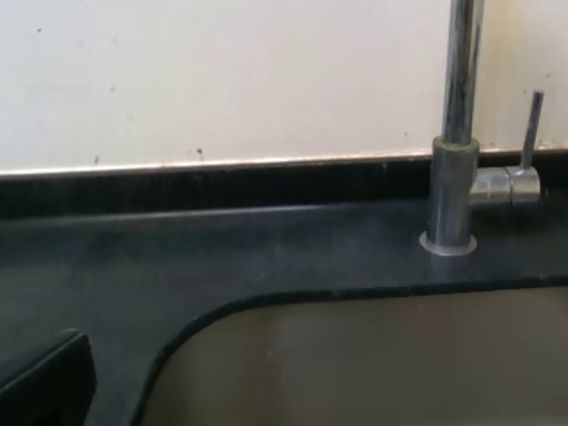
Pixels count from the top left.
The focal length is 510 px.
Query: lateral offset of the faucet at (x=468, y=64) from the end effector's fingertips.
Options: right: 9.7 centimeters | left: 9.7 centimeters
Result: right: 9.7 centimeters
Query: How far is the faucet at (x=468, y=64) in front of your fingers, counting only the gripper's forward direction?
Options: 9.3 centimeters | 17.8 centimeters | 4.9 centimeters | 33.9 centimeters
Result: 33.9 centimeters
